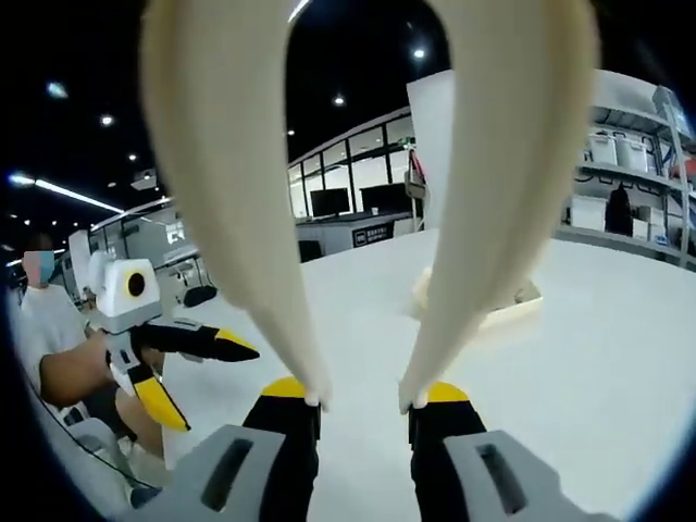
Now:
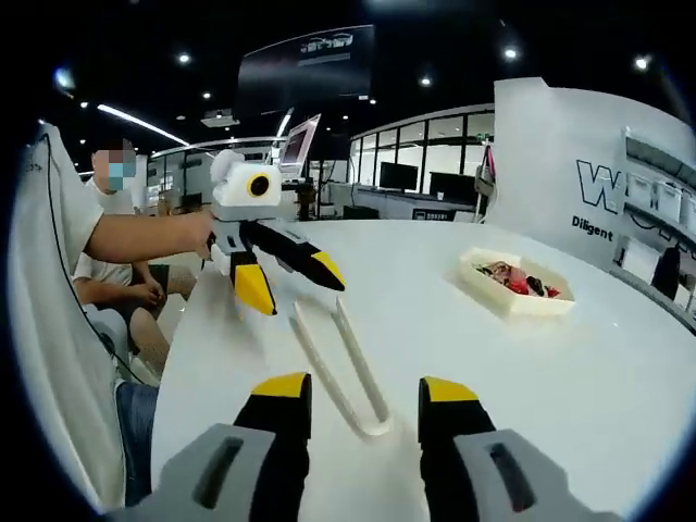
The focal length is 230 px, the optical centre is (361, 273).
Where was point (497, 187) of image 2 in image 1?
[428, 188]
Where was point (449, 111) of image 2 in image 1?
[366, 124]
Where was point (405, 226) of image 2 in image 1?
[347, 258]
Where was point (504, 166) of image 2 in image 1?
[430, 165]
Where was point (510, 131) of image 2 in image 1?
[430, 129]
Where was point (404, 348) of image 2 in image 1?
[382, 413]
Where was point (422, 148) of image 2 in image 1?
[347, 167]
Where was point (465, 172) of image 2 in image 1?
[394, 180]
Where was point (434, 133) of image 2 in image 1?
[356, 149]
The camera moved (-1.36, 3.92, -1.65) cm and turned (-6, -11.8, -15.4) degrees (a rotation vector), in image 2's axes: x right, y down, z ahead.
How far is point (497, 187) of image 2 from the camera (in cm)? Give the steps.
Match in image 1: (428, 188)
Lens distortion: too large to triangulate
Estimated depth ≈ 217.7 cm
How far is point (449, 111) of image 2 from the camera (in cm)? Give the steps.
Match in image 1: (366, 124)
Lens distortion: too large to triangulate
Estimated depth ≈ 299.6 cm
